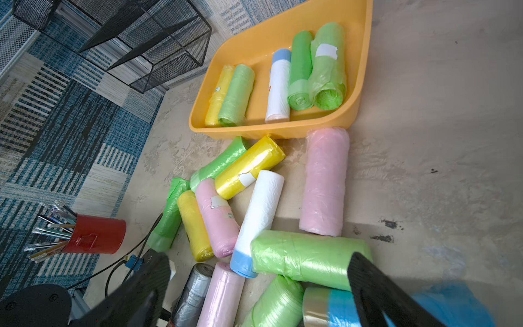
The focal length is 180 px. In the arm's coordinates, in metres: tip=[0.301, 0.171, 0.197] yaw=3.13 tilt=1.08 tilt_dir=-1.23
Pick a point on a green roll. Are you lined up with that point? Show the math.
Green roll: pixel (306, 257)
Going straight down, the gripper lands at: (328, 270)
Error right in the image ≈ -0.022 m
Error up in the image ≈ 0.013 m
Image right, in the arm's axes = (cos(yaw), sin(yaw)) = (cos(3.13), sin(3.13)) = (-1.000, 0.012)
Image up, in the arm's axes = (-sin(yaw), cos(yaw)) = (-0.012, -1.000)
Move = error right × image right + error up × image up = -0.022 × (-1.000, 0.012) + 0.013 × (-0.012, -1.000) = (0.022, -0.013) m
Target = tip + move = (0.301, 0.171) + (0.022, -0.013) = (0.323, 0.158) m
Length of the move = √(0.022² + (-0.013)²) = 0.026 m
Lined up (within 0.02 m)? 0.026 ≥ 0.02, so no
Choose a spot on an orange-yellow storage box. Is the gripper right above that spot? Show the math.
Orange-yellow storage box: pixel (282, 131)
Going straight down, the gripper lands at: (328, 270)
Error right in the image ≈ -0.034 m
Error up in the image ≈ 0.177 m
Image right, in the arm's axes = (cos(yaw), sin(yaw)) = (cos(3.13), sin(3.13)) = (-1.000, 0.012)
Image up, in the arm's axes = (-sin(yaw), cos(yaw)) = (-0.012, -1.000)
Move = error right × image right + error up × image up = -0.034 × (-1.000, 0.012) + 0.177 × (-0.012, -1.000) = (0.032, -0.177) m
Target = tip + move = (0.301, 0.171) + (0.032, -0.177) = (0.333, -0.006) m
Length of the move = √(0.032² + (-0.177)²) = 0.180 m
Lined up (within 0.02 m)? 0.180 ≥ 0.02, so no
